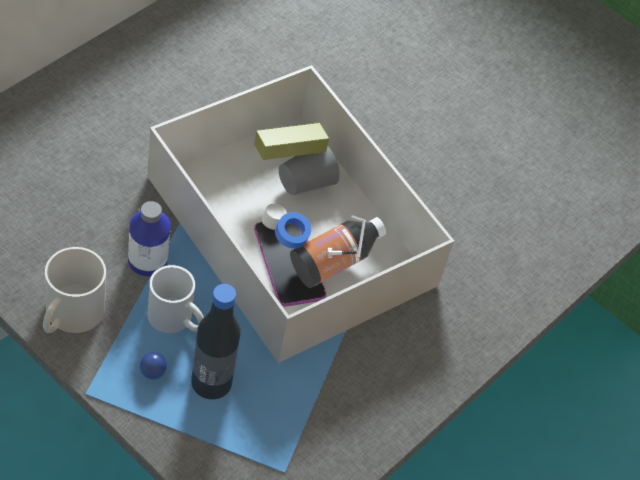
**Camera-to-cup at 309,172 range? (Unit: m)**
2.30 metres

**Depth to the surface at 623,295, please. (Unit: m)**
3.15 metres

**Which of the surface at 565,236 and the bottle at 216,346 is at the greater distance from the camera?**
the surface at 565,236

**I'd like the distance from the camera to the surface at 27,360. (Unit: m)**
2.94 metres

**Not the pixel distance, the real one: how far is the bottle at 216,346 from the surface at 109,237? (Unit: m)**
0.35 metres

